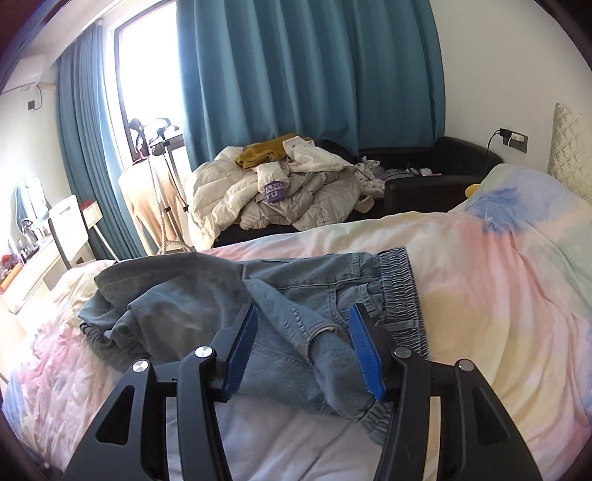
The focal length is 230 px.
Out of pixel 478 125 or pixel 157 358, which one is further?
pixel 478 125

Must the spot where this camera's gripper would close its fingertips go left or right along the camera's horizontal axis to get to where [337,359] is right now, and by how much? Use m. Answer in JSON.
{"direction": "right", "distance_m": 0.032}

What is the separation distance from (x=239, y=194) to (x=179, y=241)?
0.70m

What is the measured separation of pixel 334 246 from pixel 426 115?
4.559 feet

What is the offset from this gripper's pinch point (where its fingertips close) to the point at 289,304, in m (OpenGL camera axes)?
(-0.015, -0.031, -0.142)

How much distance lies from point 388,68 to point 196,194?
1357 millimetres

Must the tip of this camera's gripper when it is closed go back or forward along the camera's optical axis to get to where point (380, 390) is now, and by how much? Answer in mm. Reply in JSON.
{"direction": "back", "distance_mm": 63}

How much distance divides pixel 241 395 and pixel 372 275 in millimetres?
281

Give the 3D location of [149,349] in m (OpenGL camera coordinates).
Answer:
(-0.243, -0.161, -0.277)

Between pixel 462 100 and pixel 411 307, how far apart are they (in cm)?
145.3

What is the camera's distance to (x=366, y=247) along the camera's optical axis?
459mm

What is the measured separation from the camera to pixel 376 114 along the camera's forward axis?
1196mm

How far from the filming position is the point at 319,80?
1067mm

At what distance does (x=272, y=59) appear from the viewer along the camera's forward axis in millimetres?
982

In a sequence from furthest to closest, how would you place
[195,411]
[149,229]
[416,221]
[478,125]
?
[149,229], [478,125], [416,221], [195,411]

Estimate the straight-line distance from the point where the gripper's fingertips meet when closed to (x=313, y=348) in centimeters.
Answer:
10.5

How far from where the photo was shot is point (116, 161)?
1.22 m

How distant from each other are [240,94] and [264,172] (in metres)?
0.66

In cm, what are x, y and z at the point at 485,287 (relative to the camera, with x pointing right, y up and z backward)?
(34.9, -7.4, -32.2)

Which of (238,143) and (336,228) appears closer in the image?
(336,228)

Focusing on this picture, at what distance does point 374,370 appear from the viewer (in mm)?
76

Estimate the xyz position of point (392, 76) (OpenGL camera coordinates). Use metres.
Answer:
(0.569, 1.080, -1.037)

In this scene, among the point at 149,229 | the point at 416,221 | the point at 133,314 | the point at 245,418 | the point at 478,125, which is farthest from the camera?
the point at 149,229

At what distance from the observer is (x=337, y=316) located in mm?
313

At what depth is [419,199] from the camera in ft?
2.55

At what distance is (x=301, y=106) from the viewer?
1168mm

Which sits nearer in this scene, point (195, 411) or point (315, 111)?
point (195, 411)
